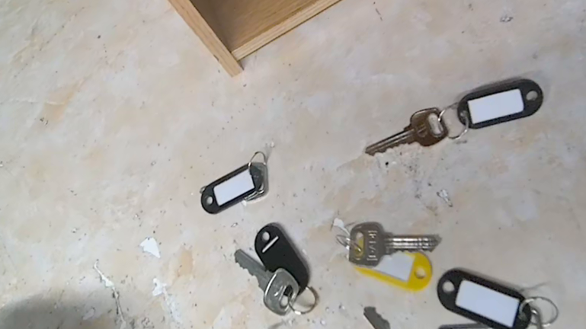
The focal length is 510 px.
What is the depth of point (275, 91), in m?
0.39
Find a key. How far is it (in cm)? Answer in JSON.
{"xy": [424, 130], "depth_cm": 32.9}
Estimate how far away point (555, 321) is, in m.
0.27
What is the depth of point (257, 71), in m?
0.40
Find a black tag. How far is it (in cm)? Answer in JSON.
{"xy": [485, 301], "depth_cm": 27.7}
